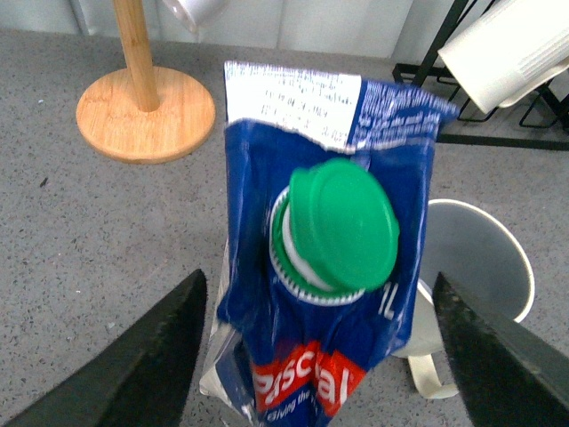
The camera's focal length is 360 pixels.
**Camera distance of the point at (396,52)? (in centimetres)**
Roughly 50.0 centimetres

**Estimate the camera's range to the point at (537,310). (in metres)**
Roughly 0.305 metres

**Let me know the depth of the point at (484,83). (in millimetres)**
Roughly 322 millimetres

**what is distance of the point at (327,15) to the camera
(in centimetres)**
Roughly 43.9 centimetres

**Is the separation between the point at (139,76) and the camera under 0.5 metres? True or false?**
True

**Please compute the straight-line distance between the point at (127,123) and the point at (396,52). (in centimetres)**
Roughly 38.0 centimetres

